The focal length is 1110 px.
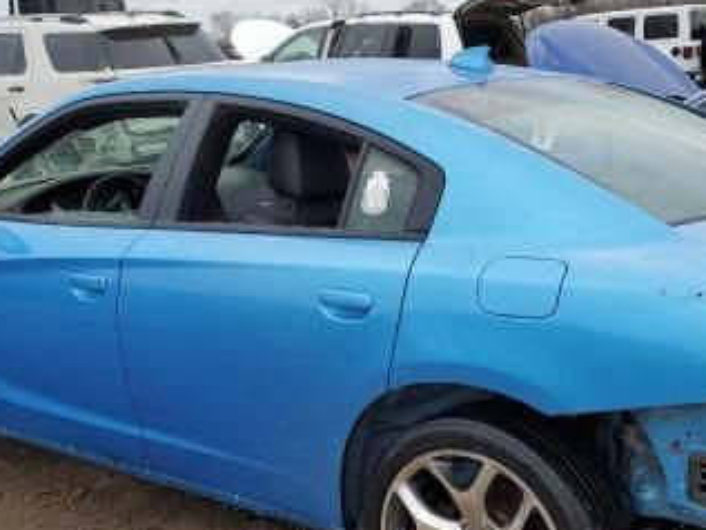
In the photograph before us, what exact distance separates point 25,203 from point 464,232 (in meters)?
1.97

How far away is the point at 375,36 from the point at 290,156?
30.3 feet

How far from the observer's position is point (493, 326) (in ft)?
8.43

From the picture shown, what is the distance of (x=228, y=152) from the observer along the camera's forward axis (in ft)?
11.3

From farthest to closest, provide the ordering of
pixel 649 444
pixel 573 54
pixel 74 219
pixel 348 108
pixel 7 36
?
pixel 7 36 > pixel 573 54 > pixel 74 219 > pixel 348 108 > pixel 649 444

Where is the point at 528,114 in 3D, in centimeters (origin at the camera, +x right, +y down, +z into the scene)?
(50, -42, 317)

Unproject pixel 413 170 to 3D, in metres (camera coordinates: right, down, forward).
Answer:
(0.16, -0.24, 2.89)

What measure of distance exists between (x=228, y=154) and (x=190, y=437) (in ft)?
2.86

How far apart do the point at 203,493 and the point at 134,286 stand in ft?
2.22

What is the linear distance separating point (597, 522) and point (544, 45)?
5.86 m

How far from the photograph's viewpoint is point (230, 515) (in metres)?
3.87

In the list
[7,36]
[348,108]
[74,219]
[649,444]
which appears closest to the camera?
[649,444]

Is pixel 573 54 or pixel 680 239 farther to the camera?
pixel 573 54

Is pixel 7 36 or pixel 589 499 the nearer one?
pixel 589 499

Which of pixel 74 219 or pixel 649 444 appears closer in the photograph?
pixel 649 444

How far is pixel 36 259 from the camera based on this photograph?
12.0ft

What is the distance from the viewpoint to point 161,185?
3.43 metres

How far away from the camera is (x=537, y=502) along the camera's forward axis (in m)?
2.56

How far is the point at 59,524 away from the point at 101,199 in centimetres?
121

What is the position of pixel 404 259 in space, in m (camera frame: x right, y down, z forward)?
(0.13, -0.01, 2.78)

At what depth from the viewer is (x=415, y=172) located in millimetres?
2888

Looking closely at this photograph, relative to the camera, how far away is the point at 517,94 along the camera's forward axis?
11.1 ft

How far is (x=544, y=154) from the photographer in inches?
112
